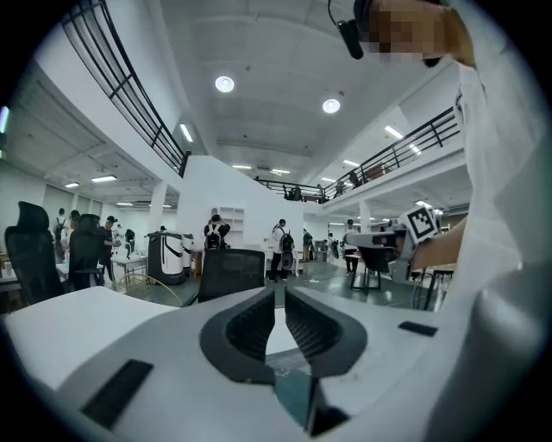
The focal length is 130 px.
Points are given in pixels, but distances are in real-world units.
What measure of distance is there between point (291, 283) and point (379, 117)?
5.78 metres

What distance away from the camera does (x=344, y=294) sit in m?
2.25

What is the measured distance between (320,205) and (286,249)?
365.2cm

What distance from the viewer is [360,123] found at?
3.56m

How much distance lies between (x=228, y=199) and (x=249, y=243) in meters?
1.46

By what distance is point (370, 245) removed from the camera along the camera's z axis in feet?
0.80

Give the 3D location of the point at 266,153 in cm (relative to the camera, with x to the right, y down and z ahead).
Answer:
(-65.7, -396.6, 700.2)

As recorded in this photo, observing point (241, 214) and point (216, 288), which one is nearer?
point (216, 288)

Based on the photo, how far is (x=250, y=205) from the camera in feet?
12.71

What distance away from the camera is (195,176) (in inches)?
143.12

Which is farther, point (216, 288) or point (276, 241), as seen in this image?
point (276, 241)

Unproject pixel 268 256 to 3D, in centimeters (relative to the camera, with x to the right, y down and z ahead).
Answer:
(-27.4, 101.5, 362.0)

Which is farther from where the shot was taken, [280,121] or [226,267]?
[280,121]

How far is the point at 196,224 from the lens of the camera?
133.65 inches

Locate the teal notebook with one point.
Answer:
[291, 382]

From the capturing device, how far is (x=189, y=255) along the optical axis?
2.85m

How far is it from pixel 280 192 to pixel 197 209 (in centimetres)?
419.7

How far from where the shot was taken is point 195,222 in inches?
134.07
